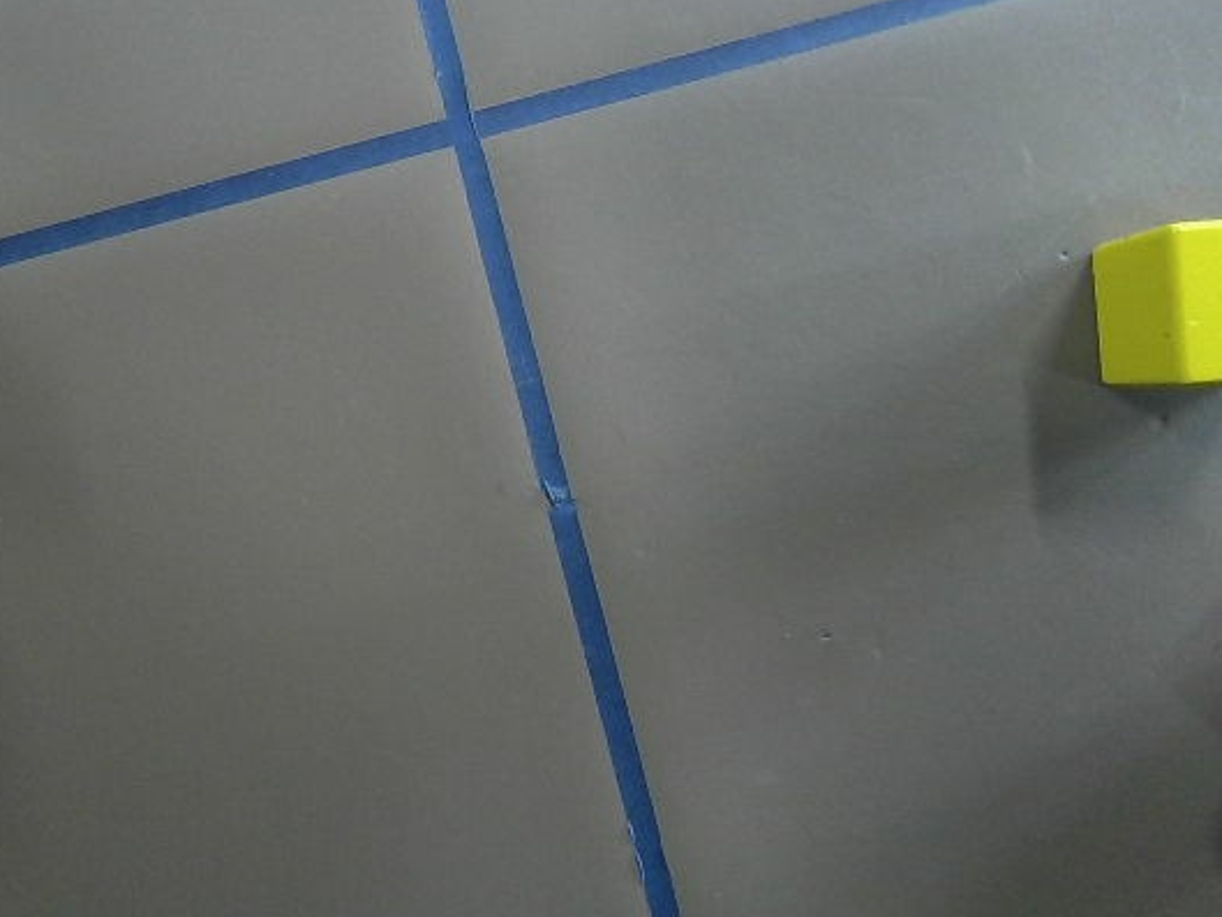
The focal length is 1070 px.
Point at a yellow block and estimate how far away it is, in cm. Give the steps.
Pixel: (1179, 282)
Opposite edges: (1175, 225), (1175, 382)
Size in the image = 382 - 225 = 157 px
Real size ≈ 4.7 cm
Depth = focal length * real size / size in the image = 1070 * 4.7 / 157 = 32.0 cm
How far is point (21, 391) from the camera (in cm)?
38.0
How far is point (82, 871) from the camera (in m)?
0.37
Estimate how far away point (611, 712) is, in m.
0.37
